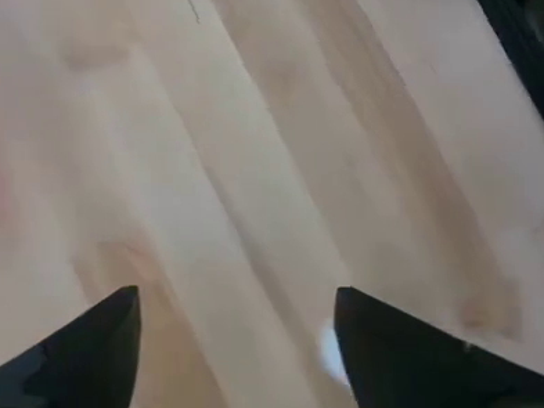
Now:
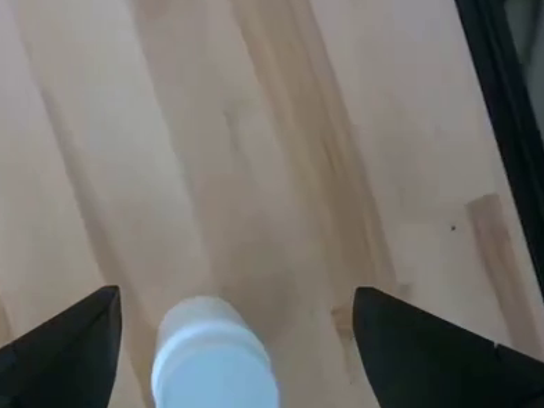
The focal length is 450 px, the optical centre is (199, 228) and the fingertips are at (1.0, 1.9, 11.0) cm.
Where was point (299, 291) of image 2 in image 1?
[425, 293]
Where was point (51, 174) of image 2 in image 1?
[221, 231]
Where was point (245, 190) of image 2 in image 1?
[370, 219]
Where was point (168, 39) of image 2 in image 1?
[295, 115]
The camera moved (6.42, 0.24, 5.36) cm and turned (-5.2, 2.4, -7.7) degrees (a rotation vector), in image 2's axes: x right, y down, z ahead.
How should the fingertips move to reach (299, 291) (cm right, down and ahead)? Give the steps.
Same point in image 1: (425, 293)
Lens distortion: small
Without the rotation = (425, 293) rotated by (5.2, -2.4, 7.7) degrees = (392, 278)
Shift in x = 392 - 299 = 93 px
Pixels from centre = 392 - 199 = 193 px
Depth = (focal length * move right - pixels from centre * move ahead) / shift = (450 * 6.42 - 193 * 5.36) / 93 = (2889 - 1034.48) / 93 = 1854.52 / 93 = 19.9 cm
Right of the camera = (x - centre x) * depth / focal length = (299 - 199) * 19.9 / 450 = 4.4 cm
Down from the camera = (y - centre y) * depth / focal length = (291 - 228) * 19.9 / 450 = 2.8 cm
From the fingertips = (right, down, depth) - fingertips = (4.4, 2.8, 19.9) - (1.0, 1.9, 11.0) = (3.4, 0.9, 8.9) cm
Between the fingers? no
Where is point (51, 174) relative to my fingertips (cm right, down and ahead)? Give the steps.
Same point in image 1: (221, 231)
Lens distortion: small
Without the rotation = (221, 231) rotated by (5.2, -2.4, 7.7) degrees = (204, 192)
Shift in x = 204 - 51 = 153 px
Pixels from centre = 204 - 199 = 5 px
Depth = (focal length * move right - pixels from centre * move ahead) / shift = (450 * 6.42 - 5 * 5.36) / 153 = (2889 - 26.8) / 153 = 2862.2 / 153 = 18.7 cm
Right of the camera = (x - centre x) * depth / focal length = (51 - 199) * 18.7 / 450 = -6.2 cm
Down from the camera = (y - centre y) * depth / focal length = (174 - 228) * 18.7 / 450 = -2.2 cm
From the fingertips = (right, down, depth) - fingertips = (-6.2, -2.2, 18.7) - (1.0, 1.9, 11.0) = (-7.2, -4.1, 7.7) cm
Between the fingers? no
